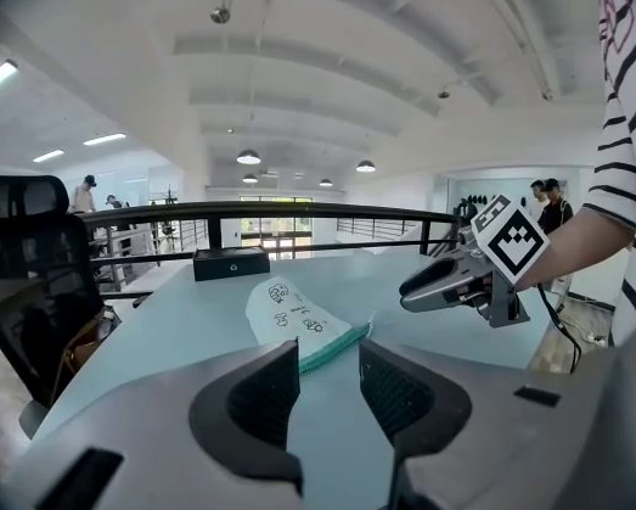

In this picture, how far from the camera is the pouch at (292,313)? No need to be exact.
29 cm
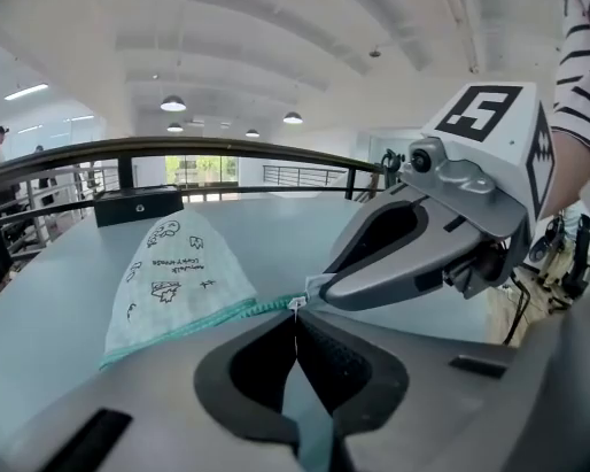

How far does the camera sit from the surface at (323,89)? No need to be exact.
443 cm
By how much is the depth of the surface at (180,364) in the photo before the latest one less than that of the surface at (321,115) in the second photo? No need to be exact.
470 cm
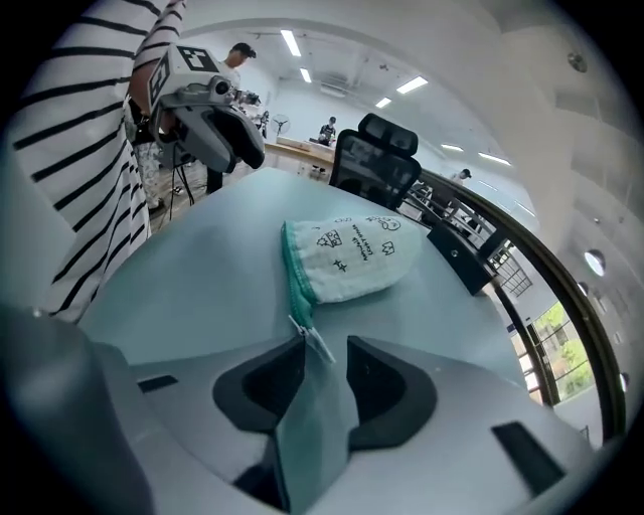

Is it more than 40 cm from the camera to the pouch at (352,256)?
no
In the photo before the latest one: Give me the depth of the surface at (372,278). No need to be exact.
9 cm
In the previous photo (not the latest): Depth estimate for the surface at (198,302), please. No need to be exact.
13 cm
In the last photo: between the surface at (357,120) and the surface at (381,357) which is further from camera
the surface at (357,120)
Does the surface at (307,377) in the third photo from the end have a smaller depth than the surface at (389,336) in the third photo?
no
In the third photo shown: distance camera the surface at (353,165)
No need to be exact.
82 cm
